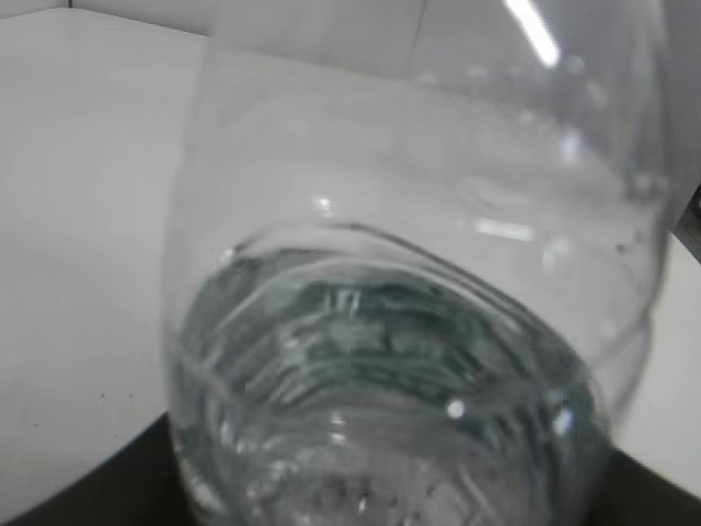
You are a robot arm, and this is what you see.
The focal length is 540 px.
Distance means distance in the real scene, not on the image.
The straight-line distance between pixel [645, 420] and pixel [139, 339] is 150 millimetres.
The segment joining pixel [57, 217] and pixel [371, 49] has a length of 275 millimetres.
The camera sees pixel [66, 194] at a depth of 209 millimetres.
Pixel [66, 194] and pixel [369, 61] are 259 millimetres apart.
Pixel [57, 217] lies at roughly 195 millimetres from the camera.
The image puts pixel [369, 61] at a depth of 404 millimetres.
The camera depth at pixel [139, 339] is 152 millimetres.
